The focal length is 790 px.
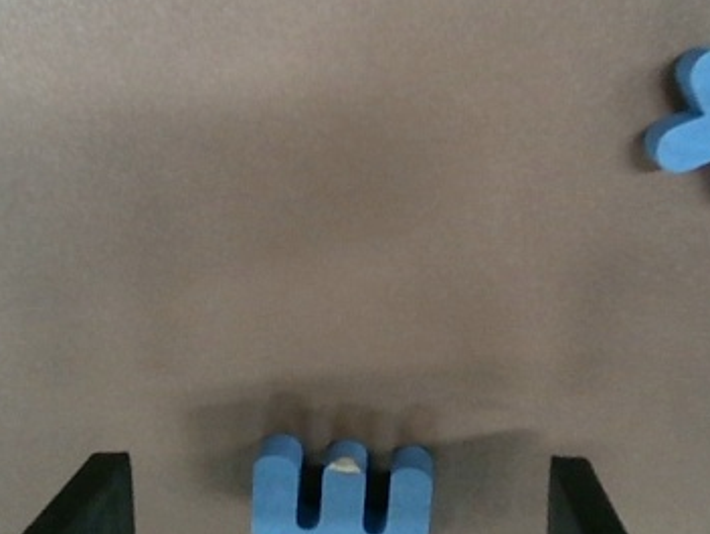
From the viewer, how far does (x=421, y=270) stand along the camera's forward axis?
15.3 centimetres

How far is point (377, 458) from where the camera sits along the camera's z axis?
0.549 feet

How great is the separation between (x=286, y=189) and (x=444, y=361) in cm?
4.7

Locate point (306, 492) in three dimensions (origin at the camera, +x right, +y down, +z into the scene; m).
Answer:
(-0.010, 0.048, 0.170)

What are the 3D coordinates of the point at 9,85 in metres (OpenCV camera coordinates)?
(-0.065, -0.034, 0.147)

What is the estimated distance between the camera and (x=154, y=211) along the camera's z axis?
0.153m

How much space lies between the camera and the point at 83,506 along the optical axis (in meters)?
0.136

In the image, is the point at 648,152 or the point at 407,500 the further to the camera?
the point at 407,500

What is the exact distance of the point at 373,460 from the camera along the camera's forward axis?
168 millimetres

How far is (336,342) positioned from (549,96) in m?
0.063

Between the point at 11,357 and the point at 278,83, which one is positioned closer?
the point at 278,83

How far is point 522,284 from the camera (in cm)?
15.2

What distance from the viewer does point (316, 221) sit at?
0.151 meters

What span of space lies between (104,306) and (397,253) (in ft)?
0.197

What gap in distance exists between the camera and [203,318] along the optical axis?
160 mm

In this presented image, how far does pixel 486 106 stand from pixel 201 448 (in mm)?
92

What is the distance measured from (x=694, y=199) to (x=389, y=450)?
7.9 cm

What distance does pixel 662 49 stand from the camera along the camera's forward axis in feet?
0.443

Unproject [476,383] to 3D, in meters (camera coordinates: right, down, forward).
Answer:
(0.025, 0.023, 0.160)

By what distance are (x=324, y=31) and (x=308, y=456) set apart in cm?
8.7

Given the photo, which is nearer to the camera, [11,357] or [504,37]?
[504,37]
